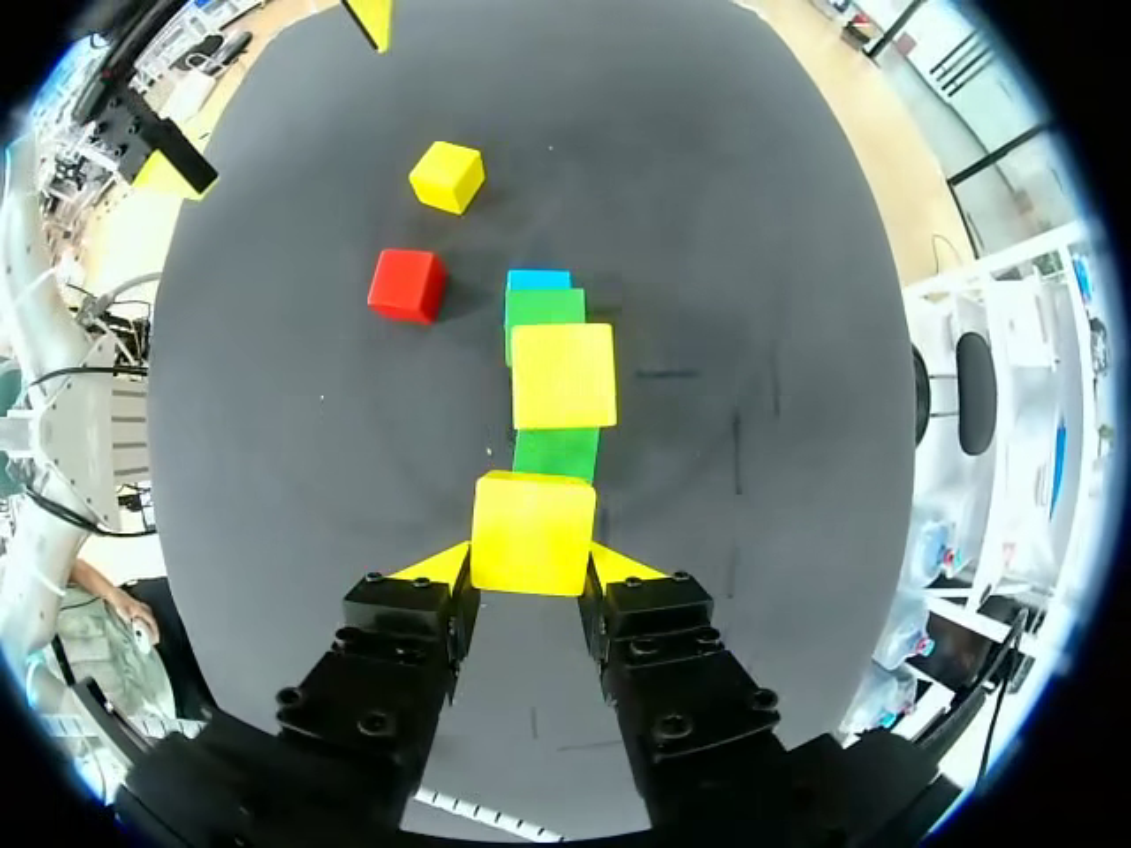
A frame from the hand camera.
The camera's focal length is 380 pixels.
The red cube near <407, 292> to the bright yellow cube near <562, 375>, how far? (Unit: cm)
10.5
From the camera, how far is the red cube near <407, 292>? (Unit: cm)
16.6
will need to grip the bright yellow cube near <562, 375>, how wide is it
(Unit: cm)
2.9
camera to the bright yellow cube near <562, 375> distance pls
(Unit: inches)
4.2
